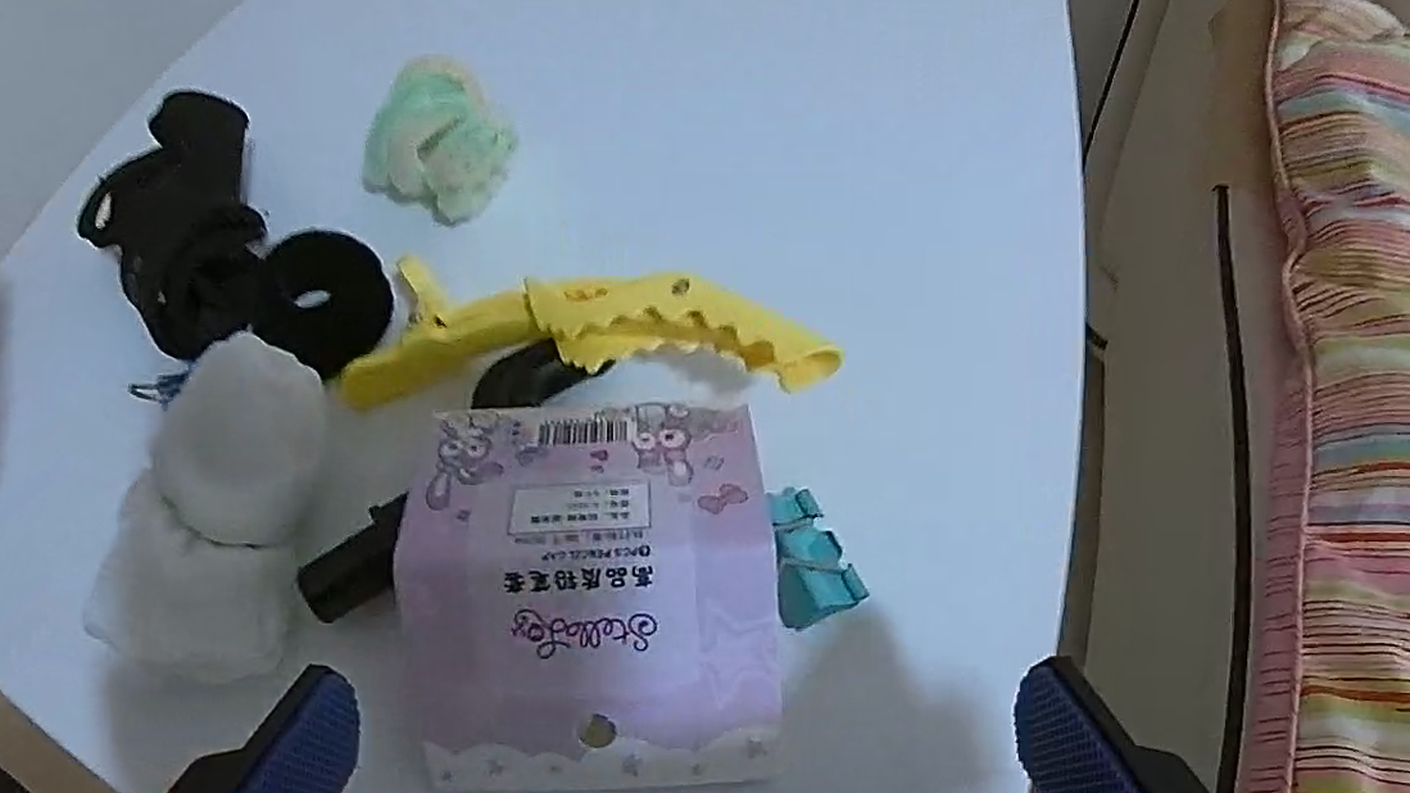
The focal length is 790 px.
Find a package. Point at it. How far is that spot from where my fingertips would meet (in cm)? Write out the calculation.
Where the fingertips would meet: at (688, 668), depth ≈ 12.9 cm
Package: at (585, 566), depth ≈ 12.6 cm
Ahead = object depth - fingertip depth = 12.6 - 12.9 = -0.3 cm
Right of the fingertips ≈ -1.7 cm
Down from the fingertips ≈ -1.8 cm
Straight-line distance = √(ahead² + right² + down²) = √((-0.3)² + (-1.7)² + (-1.8)²) = 2.5 cm
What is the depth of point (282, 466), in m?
0.132
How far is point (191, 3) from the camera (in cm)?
92.7
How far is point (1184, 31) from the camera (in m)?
0.522
